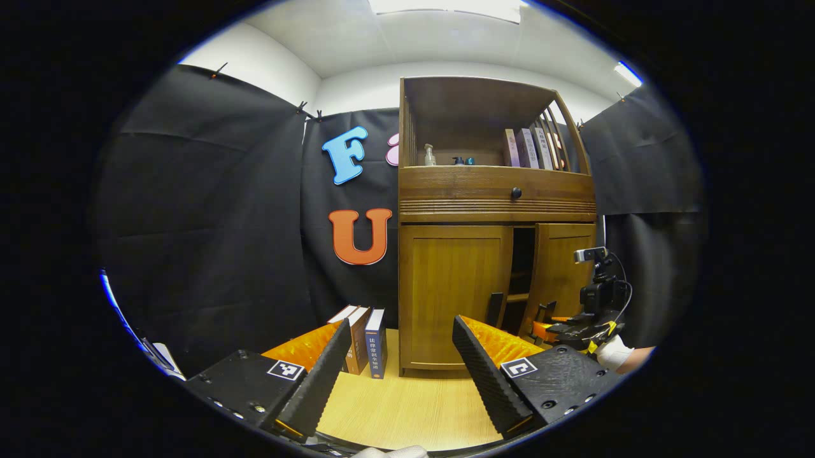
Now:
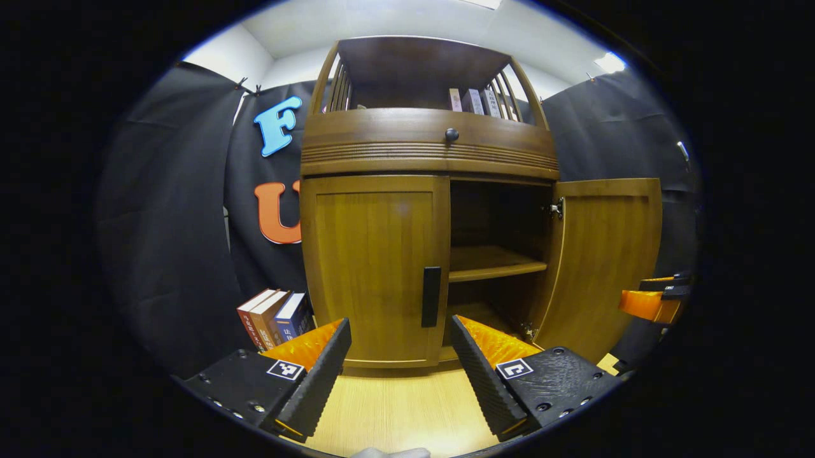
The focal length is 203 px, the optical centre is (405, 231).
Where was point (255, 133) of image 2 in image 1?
[325, 161]
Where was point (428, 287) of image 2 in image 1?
[492, 307]
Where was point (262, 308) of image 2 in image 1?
[349, 322]
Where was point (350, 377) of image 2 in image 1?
[410, 378]
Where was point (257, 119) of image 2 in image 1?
[325, 147]
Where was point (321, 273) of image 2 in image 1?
[412, 297]
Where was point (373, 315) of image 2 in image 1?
[447, 328]
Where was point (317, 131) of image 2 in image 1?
[411, 184]
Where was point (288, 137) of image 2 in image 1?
[358, 168]
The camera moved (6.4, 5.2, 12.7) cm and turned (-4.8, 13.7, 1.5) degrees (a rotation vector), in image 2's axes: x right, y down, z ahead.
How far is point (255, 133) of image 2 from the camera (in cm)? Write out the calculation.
Match in image 1: (325, 161)
Lens distortion: too large to triangulate
Depth by eye ~ 64.8 cm
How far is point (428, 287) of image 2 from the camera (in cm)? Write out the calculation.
Match in image 1: (492, 307)
Lens distortion: too large to triangulate
Depth by eye ~ 35.6 cm
